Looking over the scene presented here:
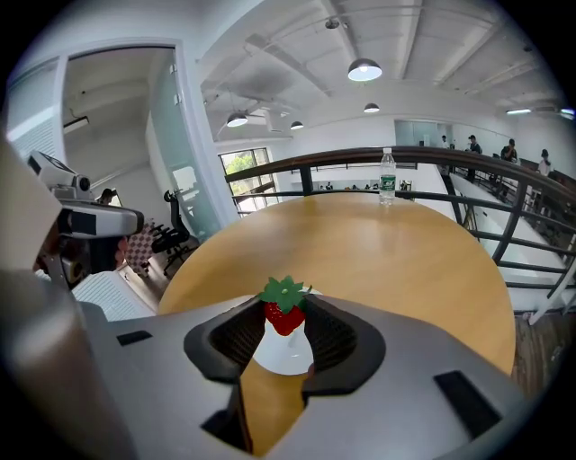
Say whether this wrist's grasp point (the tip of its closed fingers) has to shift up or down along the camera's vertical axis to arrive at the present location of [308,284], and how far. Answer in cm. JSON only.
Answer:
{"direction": "down", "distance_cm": 6.9}

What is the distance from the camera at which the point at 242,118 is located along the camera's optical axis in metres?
2.667

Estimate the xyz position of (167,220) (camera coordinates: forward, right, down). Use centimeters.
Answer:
(219.3, -238.1, -11.4)

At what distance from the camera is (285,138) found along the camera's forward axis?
225.75 inches

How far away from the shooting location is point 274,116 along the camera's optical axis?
3.449 m

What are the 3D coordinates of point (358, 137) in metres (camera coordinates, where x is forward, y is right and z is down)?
(4.609, 2.904, -3.620)

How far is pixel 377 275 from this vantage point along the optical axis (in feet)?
0.801

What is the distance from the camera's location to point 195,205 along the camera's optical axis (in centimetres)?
129.8

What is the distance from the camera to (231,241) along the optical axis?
20.07 inches

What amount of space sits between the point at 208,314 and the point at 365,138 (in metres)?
6.527

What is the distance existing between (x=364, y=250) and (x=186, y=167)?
1.481m

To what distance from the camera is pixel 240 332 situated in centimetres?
7.2

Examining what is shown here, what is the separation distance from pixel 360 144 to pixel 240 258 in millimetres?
6365

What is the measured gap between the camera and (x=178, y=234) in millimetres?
1715

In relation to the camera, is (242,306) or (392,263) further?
(392,263)

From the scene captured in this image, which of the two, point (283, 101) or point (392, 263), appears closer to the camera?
point (392, 263)

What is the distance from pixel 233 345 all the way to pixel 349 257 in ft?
1.007

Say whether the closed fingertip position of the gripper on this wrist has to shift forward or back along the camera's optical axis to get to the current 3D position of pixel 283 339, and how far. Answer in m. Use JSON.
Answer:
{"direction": "forward", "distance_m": 0.073}

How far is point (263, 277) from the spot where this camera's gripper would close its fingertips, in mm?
225

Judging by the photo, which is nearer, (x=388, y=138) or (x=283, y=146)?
(x=388, y=138)

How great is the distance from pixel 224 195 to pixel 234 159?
182.66 inches

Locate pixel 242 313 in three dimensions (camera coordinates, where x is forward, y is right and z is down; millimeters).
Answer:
(78, -30, 57)

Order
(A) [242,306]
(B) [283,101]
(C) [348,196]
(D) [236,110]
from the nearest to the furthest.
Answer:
(A) [242,306], (C) [348,196], (D) [236,110], (B) [283,101]

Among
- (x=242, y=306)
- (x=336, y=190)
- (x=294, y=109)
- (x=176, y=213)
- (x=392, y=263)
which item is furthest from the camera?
(x=294, y=109)

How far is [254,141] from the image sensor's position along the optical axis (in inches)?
185.05

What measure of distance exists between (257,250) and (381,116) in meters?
6.504

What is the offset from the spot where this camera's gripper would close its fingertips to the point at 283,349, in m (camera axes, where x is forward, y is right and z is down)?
(0.062, 0.000, 0.138)
